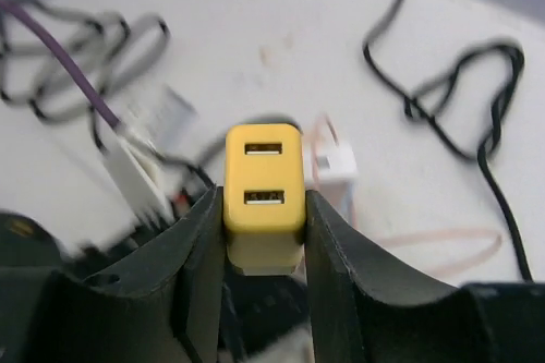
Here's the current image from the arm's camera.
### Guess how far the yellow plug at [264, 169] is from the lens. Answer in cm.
13 centimetres

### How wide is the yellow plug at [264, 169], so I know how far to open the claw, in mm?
24 millimetres

